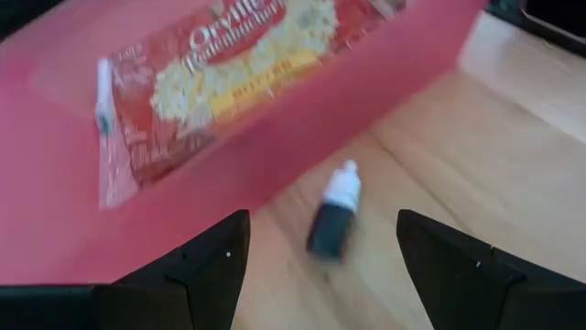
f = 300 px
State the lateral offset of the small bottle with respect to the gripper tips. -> 0.009 meters right.
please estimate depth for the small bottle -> Roughly 0.140 meters.
